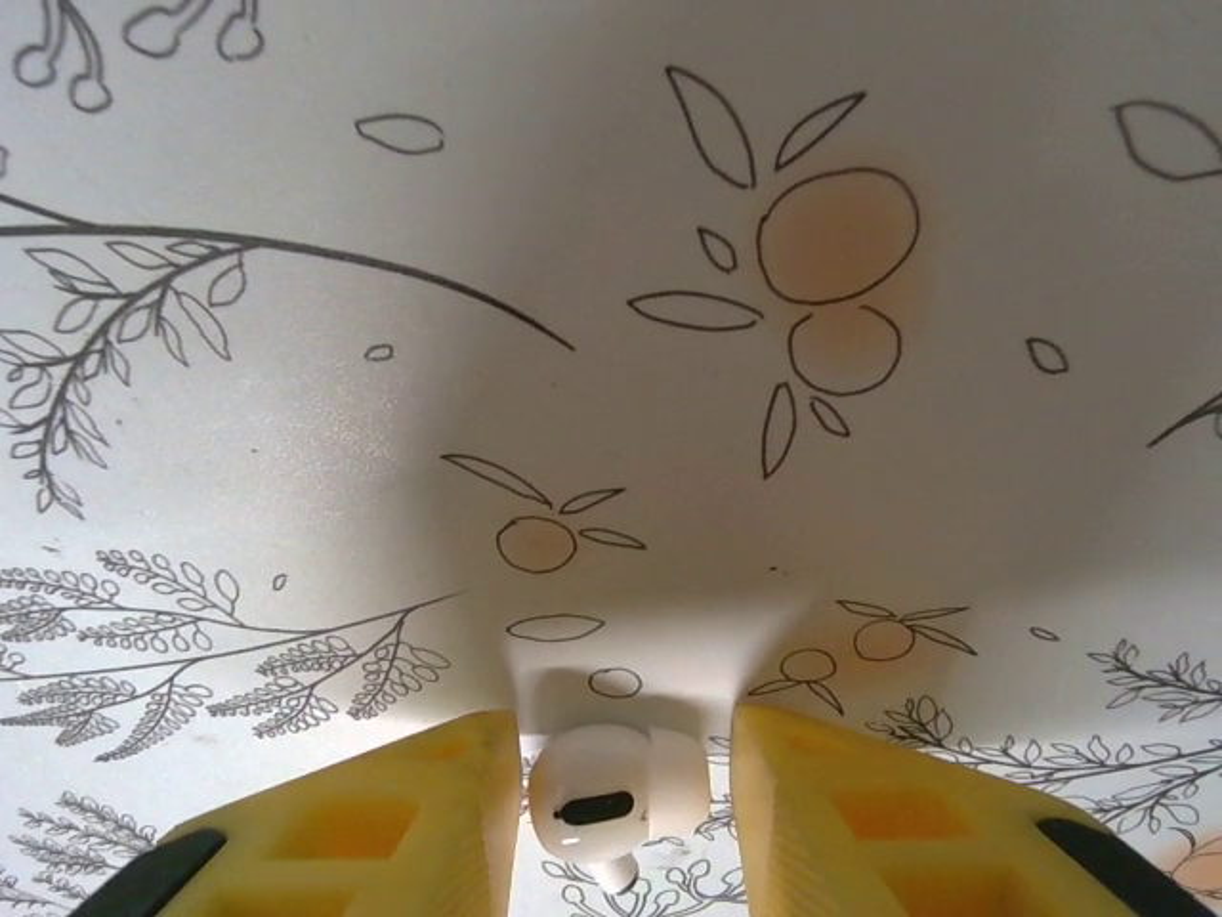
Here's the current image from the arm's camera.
Q1. Depth estimate for the white earbud at pixel (613, 788), please. Tell me briefly.
A1. Around 87 millimeters.

Q2. What's the grasp width for the white earbud at pixel (613, 788)? Tell me briefly.
A2. Roughly 21 millimeters.

